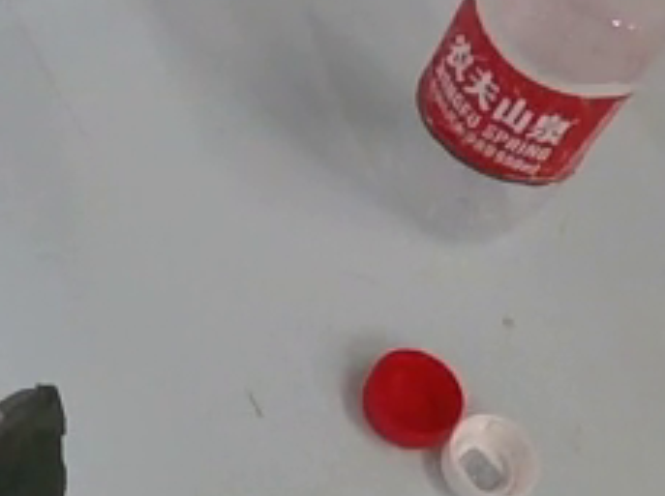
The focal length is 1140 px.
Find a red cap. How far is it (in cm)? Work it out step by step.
Location: (408, 395)
Edge pixels: (376, 364), (445, 433)
Apparent size = √((445 − 376)² + (433 − 364)²) = 98 px
Real size ≈ 3.2 cm
Distance = focal length × real size / apparent size = 1140 × 3.2 / 98 = 37.2 cm
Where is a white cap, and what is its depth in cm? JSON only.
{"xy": [492, 468], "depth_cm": 37.3}
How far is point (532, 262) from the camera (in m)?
0.43
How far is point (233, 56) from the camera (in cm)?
43.5
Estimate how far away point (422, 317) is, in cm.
39.8
